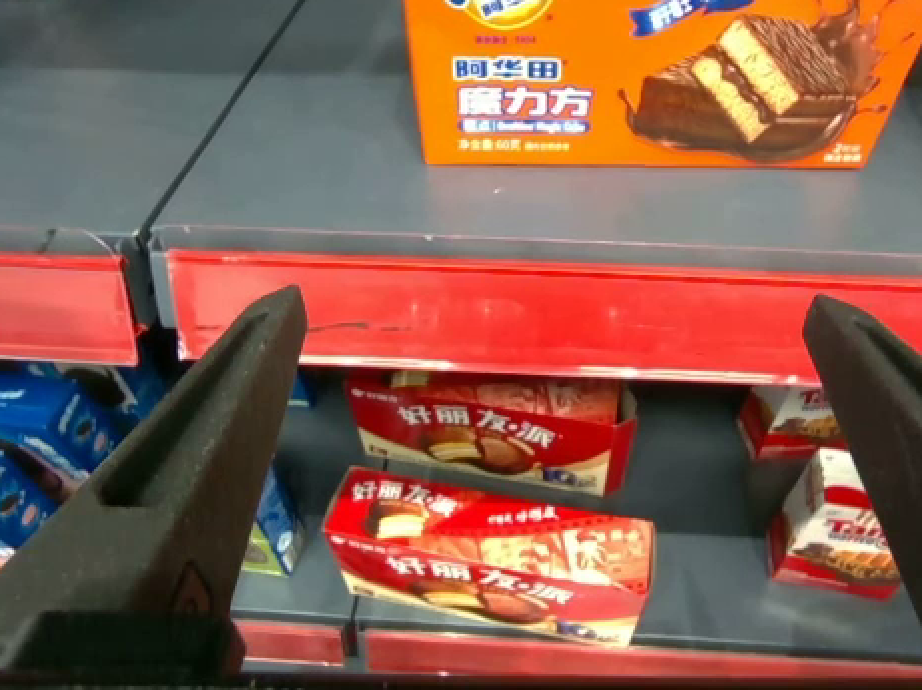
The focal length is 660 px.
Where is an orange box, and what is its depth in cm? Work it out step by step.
Pixel: (585, 68)
Opposite edges: (414, 69), (909, 69)
Size in pixels = 909 - 414 = 495 px
Actual size ≈ 17.7 cm
Depth = focal length * actual size / size in pixels = 660 * 17.7 / 495 = 23.6 cm
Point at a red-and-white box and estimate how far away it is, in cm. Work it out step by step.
Pixel: (531, 567)
Opposite edges: (324, 526), (647, 587)
Size in pixels = sqrt((647 - 324)^2 + (587 - 526)^2) = 329 px
Actual size ≈ 24.3 cm
Depth = focal length * actual size / size in pixels = 660 * 24.3 / 329 = 48.7 cm
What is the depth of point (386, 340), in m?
0.24
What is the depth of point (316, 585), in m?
0.57
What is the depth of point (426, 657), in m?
0.55
